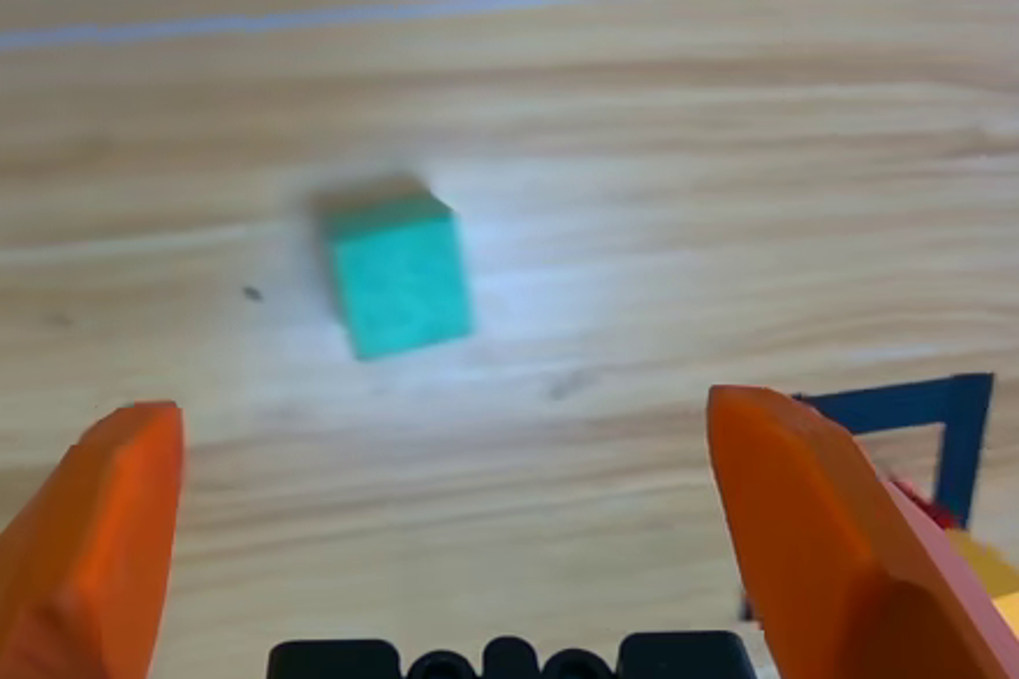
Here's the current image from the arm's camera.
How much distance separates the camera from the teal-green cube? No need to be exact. About 28 centimetres.
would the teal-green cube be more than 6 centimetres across No.
